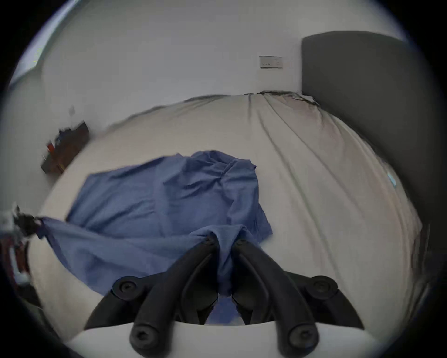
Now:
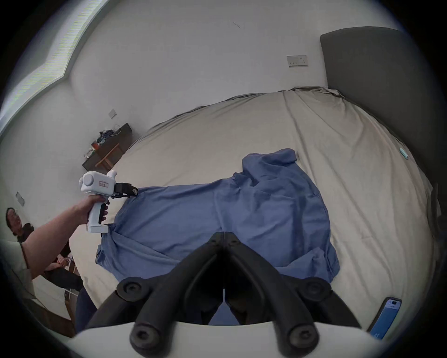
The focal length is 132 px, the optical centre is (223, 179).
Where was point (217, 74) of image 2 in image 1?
[179, 70]
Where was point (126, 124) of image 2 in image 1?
[83, 122]
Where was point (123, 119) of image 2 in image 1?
[80, 117]
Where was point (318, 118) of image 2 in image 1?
[287, 129]
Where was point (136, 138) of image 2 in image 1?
[91, 138]
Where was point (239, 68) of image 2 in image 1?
[204, 66]
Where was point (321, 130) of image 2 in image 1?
[291, 146]
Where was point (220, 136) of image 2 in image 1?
[159, 148]
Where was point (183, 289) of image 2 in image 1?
on the gripper
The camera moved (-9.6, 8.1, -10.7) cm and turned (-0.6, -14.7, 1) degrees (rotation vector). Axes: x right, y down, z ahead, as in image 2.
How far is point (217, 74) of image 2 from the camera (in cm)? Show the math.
In image 1: (179, 70)
Lens distortion: too large to triangulate
Depth ≈ 89.2 cm
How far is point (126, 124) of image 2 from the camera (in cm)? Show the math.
In image 1: (83, 122)
Lens distortion: too large to triangulate
Depth ≈ 135.9 cm
